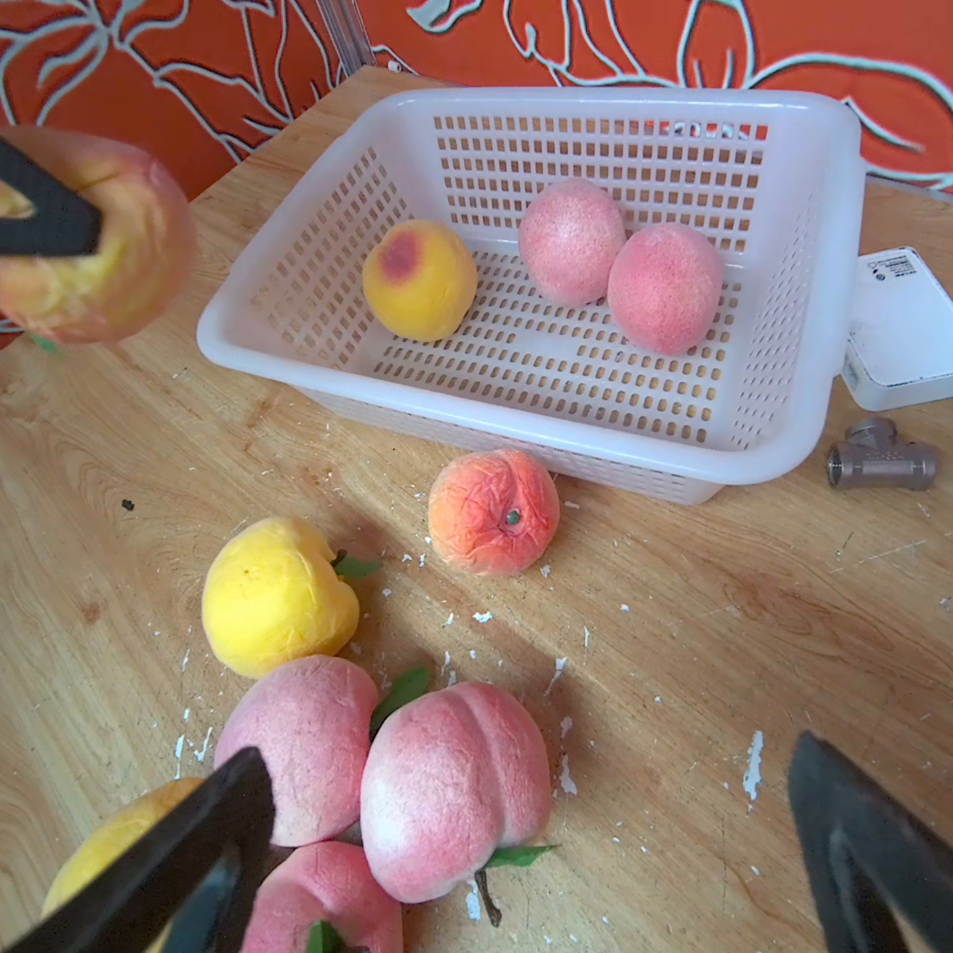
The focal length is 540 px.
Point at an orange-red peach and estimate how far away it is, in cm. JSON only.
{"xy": [322, 885], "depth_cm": 21.0}
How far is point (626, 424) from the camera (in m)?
0.361
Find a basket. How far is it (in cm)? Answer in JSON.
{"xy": [737, 164], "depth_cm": 36.1}
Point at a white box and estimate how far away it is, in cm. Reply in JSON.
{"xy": [918, 356], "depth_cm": 32.2}
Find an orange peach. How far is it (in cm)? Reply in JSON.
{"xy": [493, 506], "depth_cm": 27.4}
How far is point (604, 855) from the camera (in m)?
0.248
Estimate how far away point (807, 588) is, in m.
0.289
